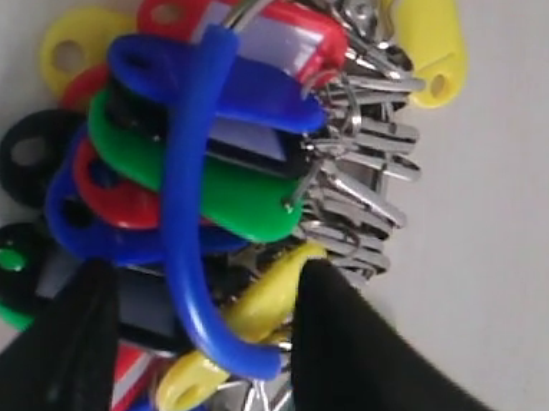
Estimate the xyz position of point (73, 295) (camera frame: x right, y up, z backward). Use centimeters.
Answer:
(-2.8, -1.3, -10.0)

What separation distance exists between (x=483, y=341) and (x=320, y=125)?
114 millimetres

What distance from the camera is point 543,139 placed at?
231 millimetres

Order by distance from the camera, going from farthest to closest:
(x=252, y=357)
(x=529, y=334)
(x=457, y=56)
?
(x=529, y=334), (x=457, y=56), (x=252, y=357)

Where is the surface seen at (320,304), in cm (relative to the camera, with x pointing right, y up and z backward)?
(0.6, -1.4, -10.2)

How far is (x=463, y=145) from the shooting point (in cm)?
21.1

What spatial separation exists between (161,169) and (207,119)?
1.4cm

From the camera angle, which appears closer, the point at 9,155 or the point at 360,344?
the point at 360,344

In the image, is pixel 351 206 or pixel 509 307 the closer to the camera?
pixel 351 206

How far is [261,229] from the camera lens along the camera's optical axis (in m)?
0.140

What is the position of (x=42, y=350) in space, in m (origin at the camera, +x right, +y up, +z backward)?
(-0.028, -0.017, -0.086)

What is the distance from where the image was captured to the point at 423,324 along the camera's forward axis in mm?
213

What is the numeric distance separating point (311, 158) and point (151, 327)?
0.156 feet

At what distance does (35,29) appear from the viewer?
0.136 metres

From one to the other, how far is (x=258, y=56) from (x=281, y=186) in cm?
2.8

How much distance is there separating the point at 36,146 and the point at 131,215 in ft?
0.085

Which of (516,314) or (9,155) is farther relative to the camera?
(516,314)

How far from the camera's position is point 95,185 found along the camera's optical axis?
0.130m

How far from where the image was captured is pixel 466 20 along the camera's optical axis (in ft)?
0.668

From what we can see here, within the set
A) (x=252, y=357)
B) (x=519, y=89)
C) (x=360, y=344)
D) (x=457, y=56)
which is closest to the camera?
(x=360, y=344)

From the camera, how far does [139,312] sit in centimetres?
13.6

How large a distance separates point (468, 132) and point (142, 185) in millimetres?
115

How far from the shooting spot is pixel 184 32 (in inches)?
5.44
